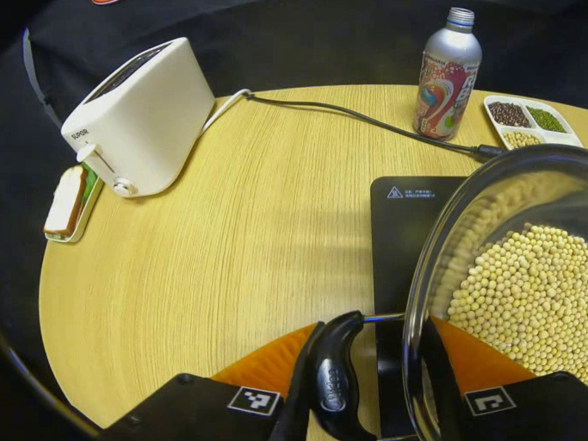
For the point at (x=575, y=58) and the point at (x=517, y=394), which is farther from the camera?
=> the point at (x=575, y=58)
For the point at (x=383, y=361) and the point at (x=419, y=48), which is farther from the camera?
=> the point at (x=419, y=48)
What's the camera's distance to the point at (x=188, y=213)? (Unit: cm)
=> 30.3 centimeters
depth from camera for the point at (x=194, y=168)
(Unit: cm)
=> 33.9 centimeters
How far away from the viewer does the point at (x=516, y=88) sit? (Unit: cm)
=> 32.1 centimeters
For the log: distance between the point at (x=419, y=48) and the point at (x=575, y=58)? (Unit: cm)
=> 32.6 centimeters
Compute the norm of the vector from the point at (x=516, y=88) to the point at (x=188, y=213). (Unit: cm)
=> 57.3 centimeters
